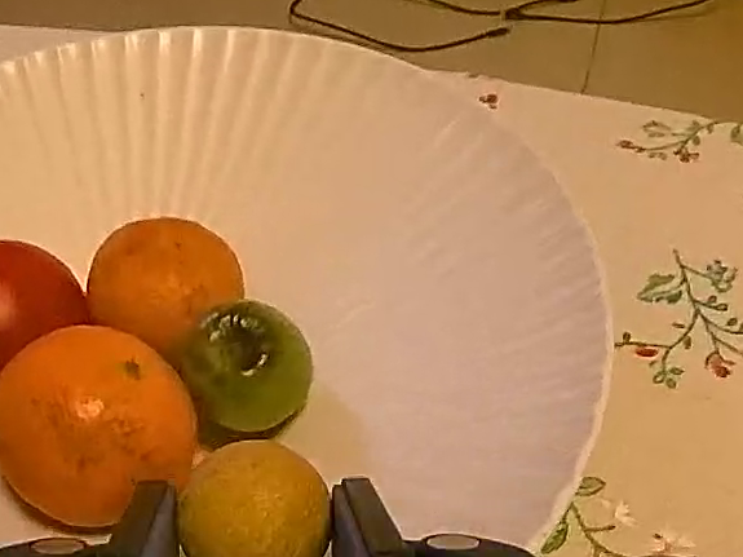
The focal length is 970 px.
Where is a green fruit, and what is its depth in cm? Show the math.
Pixel: (242, 361)
Edge pixels: (216, 307), (280, 425)
Size in the image = √((280 − 216)² + (425 − 307)²) = 134 px
Actual size ≈ 2.8 cm
Depth = focal length × actual size ÷ size in the image = 970 × 2.8 ÷ 134 = 20.3 cm
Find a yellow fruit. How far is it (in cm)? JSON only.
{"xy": [256, 507], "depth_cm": 14.1}
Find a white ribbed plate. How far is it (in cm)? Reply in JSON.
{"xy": [436, 268], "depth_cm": 22.2}
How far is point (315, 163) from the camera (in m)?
0.25
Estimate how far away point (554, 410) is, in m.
0.17
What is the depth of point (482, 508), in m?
0.17
